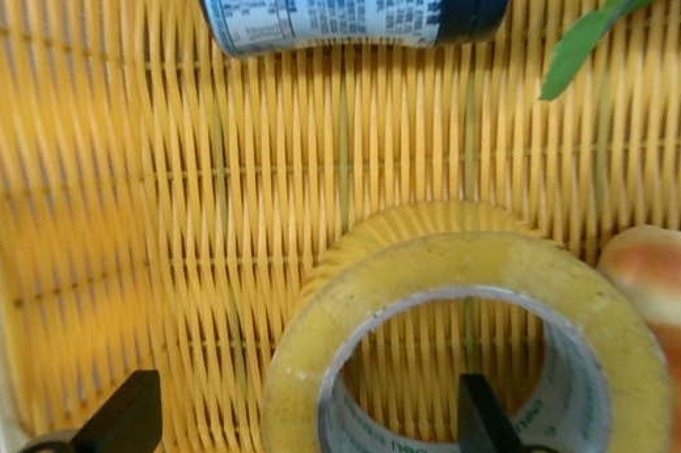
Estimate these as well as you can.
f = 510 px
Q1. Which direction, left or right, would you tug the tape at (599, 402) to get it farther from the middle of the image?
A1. right

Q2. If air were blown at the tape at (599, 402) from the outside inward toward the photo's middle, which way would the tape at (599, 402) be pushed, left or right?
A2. left

